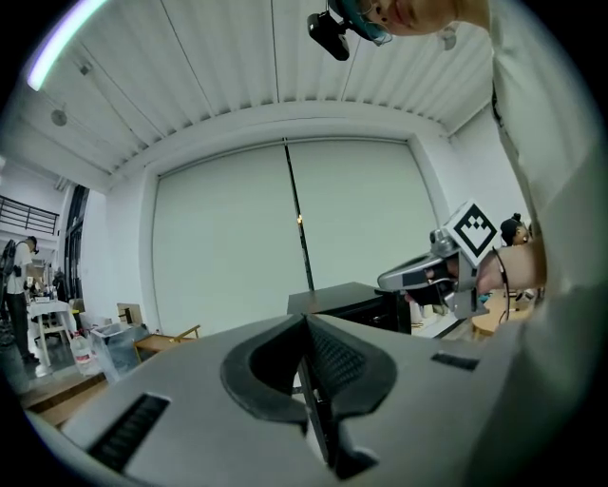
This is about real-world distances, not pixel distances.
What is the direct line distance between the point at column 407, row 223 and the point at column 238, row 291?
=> Taking depth into account, the point at column 407, row 223 and the point at column 238, row 291 are 1.98 m apart.
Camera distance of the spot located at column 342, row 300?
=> The distance between the camera and the spot located at column 342, row 300 comes out to 0.51 m.
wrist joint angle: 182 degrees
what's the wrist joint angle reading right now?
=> the wrist joint angle reads 182 degrees.
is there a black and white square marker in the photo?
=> yes, there's one on the device by the person's hand.
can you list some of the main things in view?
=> gripper jaws, people, window blinds, a black box-like object, a wooden chair, a plastic bin
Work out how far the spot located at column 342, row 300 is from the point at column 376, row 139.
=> The distance separating the spot located at column 342, row 300 and the point at column 376, row 139 is roughly 2.13 m.
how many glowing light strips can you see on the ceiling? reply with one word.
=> one
